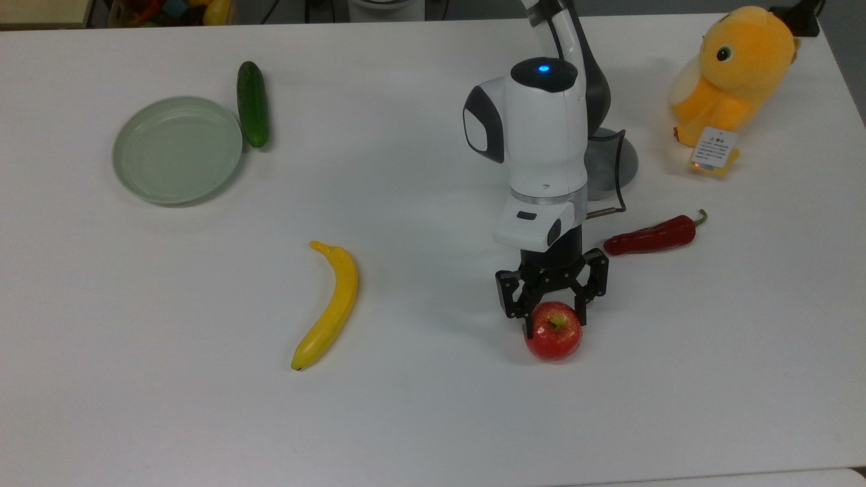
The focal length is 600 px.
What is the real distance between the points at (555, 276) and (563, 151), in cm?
18.5
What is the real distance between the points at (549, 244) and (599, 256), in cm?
13.8
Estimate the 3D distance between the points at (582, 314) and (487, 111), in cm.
30.3
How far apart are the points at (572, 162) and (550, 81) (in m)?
0.09
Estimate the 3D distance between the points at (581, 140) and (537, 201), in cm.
8.0
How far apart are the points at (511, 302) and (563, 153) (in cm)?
21.5
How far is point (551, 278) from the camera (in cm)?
74.4
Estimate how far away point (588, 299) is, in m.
0.78
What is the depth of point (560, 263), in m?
0.71
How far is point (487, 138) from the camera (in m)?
0.69
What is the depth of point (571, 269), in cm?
75.4
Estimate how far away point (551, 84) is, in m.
0.60
